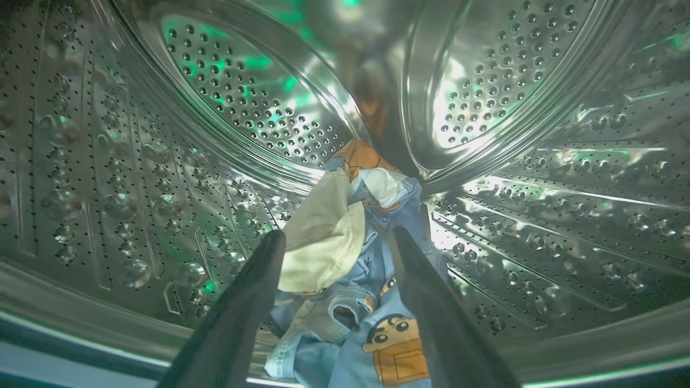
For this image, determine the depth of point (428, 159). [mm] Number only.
372
